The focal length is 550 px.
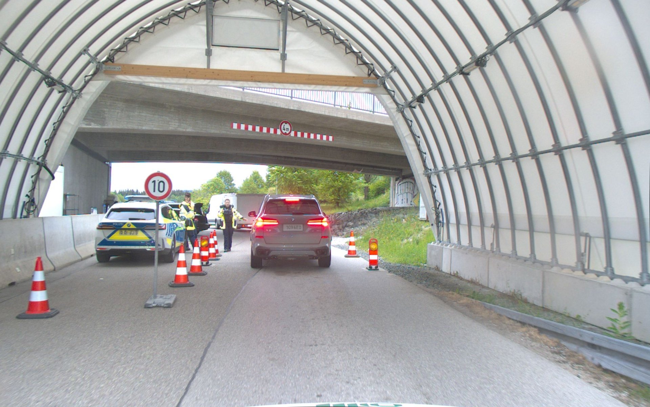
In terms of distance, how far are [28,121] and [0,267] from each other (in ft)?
11.1

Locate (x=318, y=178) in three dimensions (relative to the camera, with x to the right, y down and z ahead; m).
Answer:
(-1.28, -2.11, 56.83)

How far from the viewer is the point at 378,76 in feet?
47.6

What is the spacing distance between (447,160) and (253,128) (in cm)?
1511

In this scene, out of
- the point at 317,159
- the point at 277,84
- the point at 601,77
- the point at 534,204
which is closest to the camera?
the point at 601,77

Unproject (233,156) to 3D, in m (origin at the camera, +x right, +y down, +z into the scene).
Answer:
(-6.58, -2.82, 37.15)

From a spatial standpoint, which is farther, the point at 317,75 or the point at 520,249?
the point at 317,75

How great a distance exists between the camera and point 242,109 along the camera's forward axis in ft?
83.6

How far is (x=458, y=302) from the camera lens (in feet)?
29.8

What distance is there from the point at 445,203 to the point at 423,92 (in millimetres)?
2943

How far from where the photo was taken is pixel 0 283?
9523mm

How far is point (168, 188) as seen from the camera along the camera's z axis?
8.31 m

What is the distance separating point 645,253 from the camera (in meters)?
7.09

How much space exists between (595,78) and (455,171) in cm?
595

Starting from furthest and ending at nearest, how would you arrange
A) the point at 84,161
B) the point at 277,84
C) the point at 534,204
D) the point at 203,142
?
the point at 203,142, the point at 84,161, the point at 277,84, the point at 534,204

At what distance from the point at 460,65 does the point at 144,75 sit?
7865 mm

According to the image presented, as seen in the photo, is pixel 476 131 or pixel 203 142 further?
pixel 203 142

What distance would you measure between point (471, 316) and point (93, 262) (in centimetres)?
1036

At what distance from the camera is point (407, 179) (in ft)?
145

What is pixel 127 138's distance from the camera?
28.2 metres

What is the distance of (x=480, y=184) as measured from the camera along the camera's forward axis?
1182 cm

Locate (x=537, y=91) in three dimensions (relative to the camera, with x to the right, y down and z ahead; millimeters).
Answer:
(3250, -1626, 8593)

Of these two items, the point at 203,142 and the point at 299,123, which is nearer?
the point at 299,123
